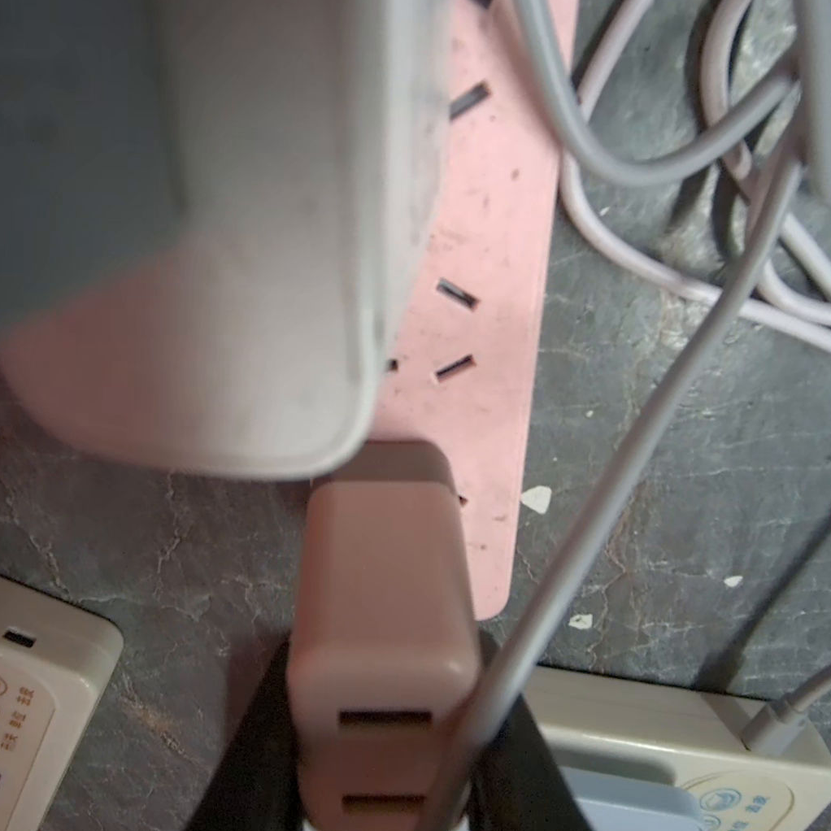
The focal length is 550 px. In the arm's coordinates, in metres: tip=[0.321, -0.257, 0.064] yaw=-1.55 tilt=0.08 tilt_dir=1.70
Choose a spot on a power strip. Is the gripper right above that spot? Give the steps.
Power strip: at (485, 290)
Going straight down, the gripper lands at: (382, 661)
Error right in the image ≈ 0.015 m
Error up in the image ≈ 0.055 m
Image right, in the arm's axes = (cos(yaw), sin(yaw)) = (cos(-1.55), sin(-1.55)) = (0.021, -1.000)
Image up, in the arm's axes = (-sin(yaw), cos(yaw)) = (1.000, 0.021)
Move = error right · image right + error up · image up = 0.015 · (0.021, -1.000) + 0.055 · (1.000, 0.021) = (0.055, -0.014) m
New position = tip + move = (0.321, -0.257) + (0.055, -0.014) = (0.376, -0.271) m
Distance to move = √(0.055² + (-0.014)²) = 0.057 m
Lined up (within 0.02 m)? 0.057 ≥ 0.02, so no
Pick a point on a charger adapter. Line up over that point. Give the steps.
Charger adapter: at (379, 569)
Going straight down, the gripper lands at: (382, 661)
Error right in the image ≈ 0.000 m
Error up in the image ≈ 0.025 m
Image right, in the arm's axes = (cos(yaw), sin(yaw)) = (cos(-1.55), sin(-1.55)) = (0.021, -1.000)
Image up, in the arm's axes = (-sin(yaw), cos(yaw)) = (1.000, 0.021)
Move = error right · image right + error up · image up = 0.000 · (0.021, -1.000) + 0.025 · (1.000, 0.021) = (0.025, 0.001) m
New position = tip + move = (0.321, -0.257) + (0.025, 0.001) = (0.346, -0.256) m
Distance to move = √(0.025² + 0.001²) = 0.025 m
Already lined up (within 0.02 m)? 0.025 ≥ 0.02, so no
